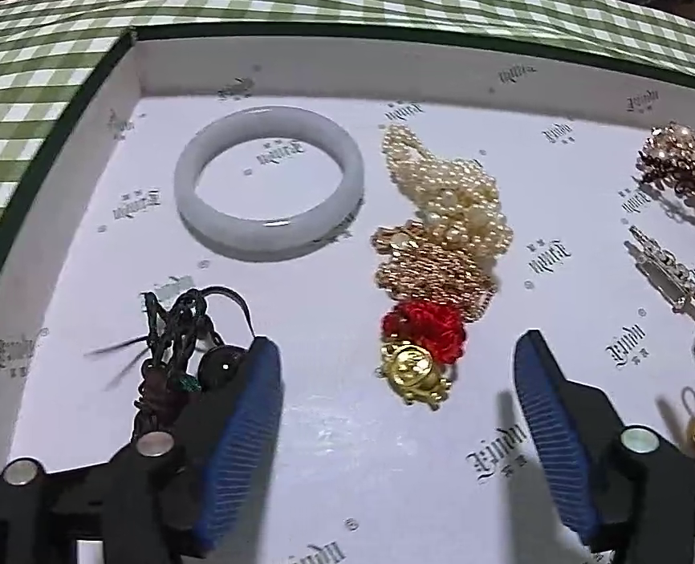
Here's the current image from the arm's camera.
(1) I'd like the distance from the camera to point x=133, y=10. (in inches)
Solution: It's 10.3 in away.
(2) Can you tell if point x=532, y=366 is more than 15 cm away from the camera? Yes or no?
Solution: no
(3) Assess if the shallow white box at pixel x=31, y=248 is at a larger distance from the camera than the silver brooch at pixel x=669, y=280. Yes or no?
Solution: no
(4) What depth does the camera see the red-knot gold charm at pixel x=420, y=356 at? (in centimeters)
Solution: Approximately 13.6 cm.
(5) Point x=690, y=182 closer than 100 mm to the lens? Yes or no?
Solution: no
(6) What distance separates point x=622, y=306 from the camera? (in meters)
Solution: Looks like 0.153 m.
